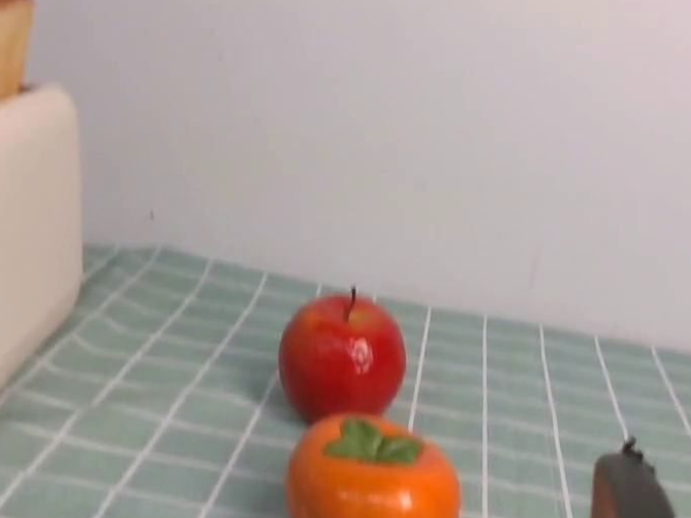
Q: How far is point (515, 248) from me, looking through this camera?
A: 30.7 in
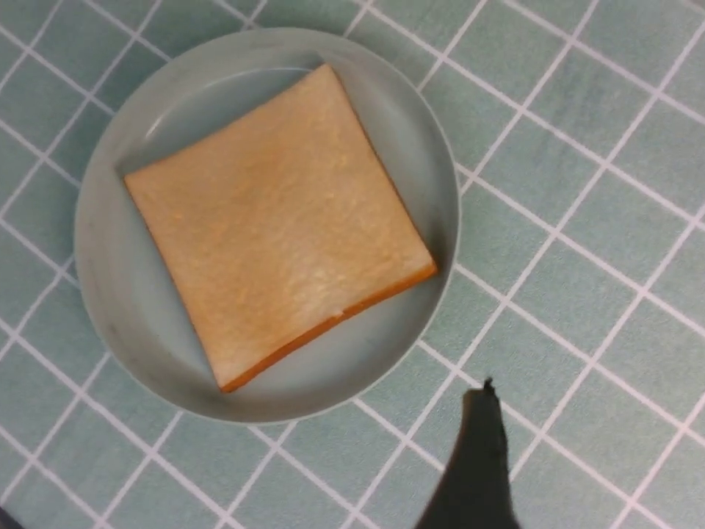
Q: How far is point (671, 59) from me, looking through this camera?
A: 11.9 in
